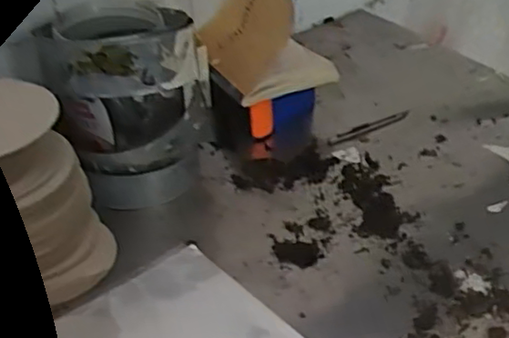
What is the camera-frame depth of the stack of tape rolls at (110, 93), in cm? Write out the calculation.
Opposite edges: (119, 0), (119, 210)
True size parallel to the image plane: about 25.0 cm
Size in pixels = 210 - 0 = 210 px
Focal length: about 650 px
Depth = focal length * true size / size in pixels = 650 * 25.0 / 210 = 77.4 cm
